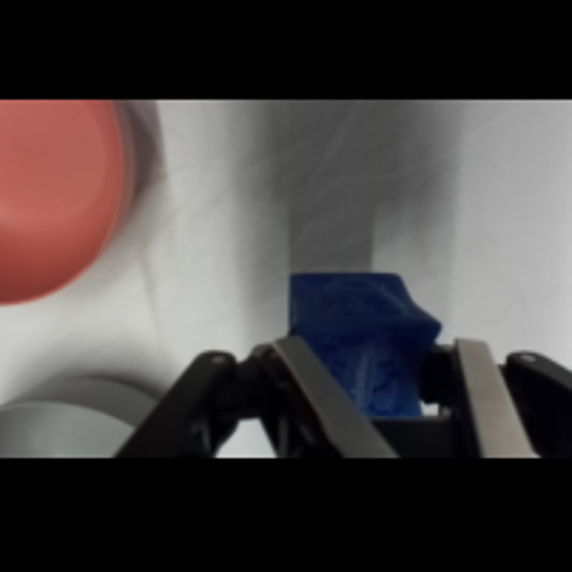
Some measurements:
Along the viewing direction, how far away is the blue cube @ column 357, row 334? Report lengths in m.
around 0.12 m
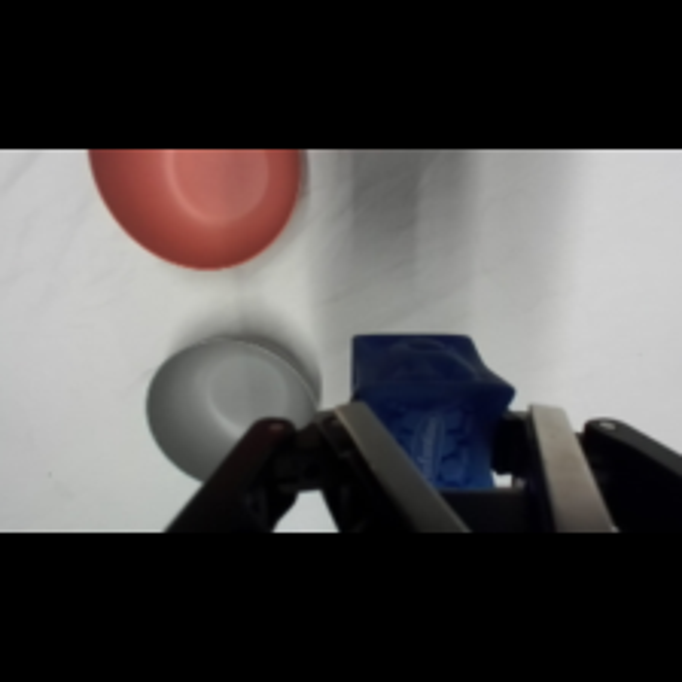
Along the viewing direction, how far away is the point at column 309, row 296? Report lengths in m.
around 0.38 m
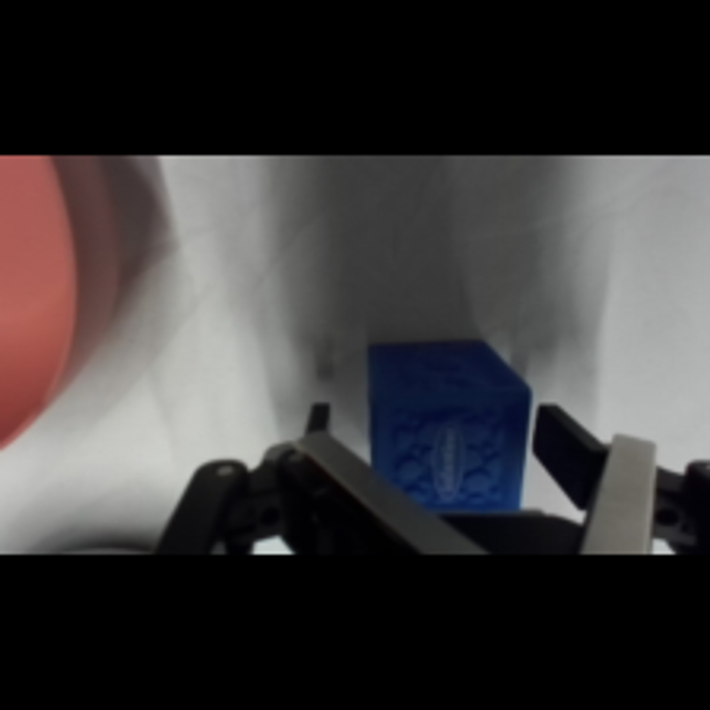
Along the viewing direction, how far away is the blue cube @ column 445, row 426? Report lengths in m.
around 0.13 m
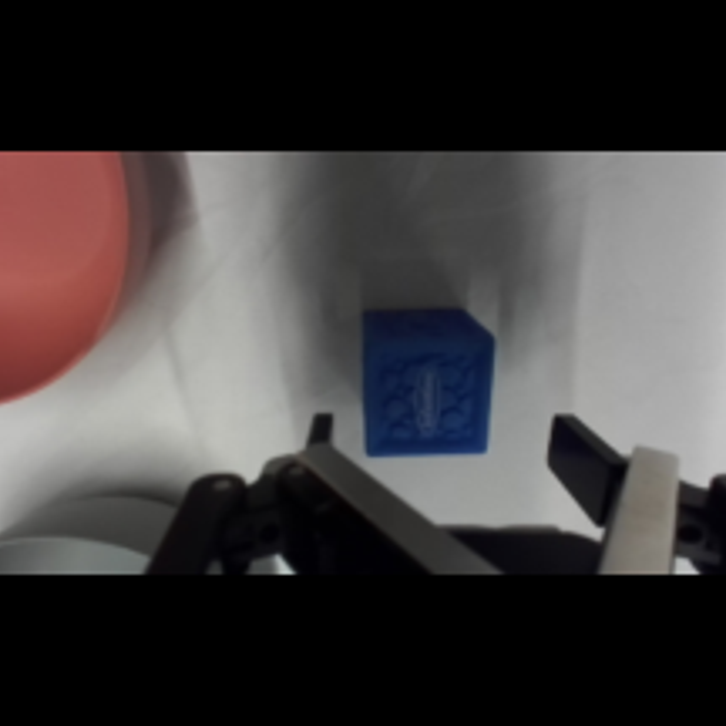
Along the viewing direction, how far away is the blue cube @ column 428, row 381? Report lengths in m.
around 0.17 m
